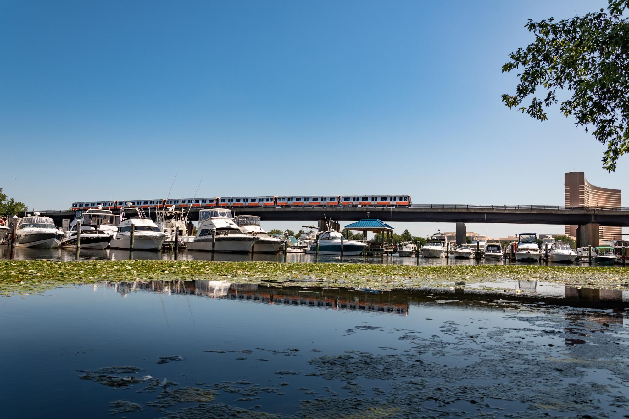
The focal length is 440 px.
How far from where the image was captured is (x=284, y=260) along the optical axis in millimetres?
45438

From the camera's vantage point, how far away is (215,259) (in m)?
41.5

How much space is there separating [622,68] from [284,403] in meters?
11.5

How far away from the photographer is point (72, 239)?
61.0 m

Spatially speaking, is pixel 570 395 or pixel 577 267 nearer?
pixel 570 395

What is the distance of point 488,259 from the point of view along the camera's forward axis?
243 feet

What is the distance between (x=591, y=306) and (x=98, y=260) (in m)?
27.2

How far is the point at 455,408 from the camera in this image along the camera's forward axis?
14.5 feet

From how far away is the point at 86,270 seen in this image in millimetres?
18672

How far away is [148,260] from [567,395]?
2624cm

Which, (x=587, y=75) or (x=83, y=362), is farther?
(x=587, y=75)

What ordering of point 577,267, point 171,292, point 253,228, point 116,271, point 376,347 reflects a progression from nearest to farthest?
1. point 376,347
2. point 171,292
3. point 116,271
4. point 577,267
5. point 253,228

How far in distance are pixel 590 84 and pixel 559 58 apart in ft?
9.89

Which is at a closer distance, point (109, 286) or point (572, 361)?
point (572, 361)

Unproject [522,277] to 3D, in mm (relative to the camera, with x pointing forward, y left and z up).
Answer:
(23344, -11123, -3632)

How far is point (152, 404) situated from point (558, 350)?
6110mm

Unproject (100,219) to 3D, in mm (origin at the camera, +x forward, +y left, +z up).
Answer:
(66562, 32580, -1486)

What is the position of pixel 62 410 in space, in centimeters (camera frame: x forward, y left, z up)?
(416, 240, -191)

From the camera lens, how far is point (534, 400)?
4723 millimetres

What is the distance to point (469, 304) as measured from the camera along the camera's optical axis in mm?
12320

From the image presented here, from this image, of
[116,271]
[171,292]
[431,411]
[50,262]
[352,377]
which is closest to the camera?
[431,411]

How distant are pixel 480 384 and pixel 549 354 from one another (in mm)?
2192

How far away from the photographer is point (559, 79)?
44.6 feet
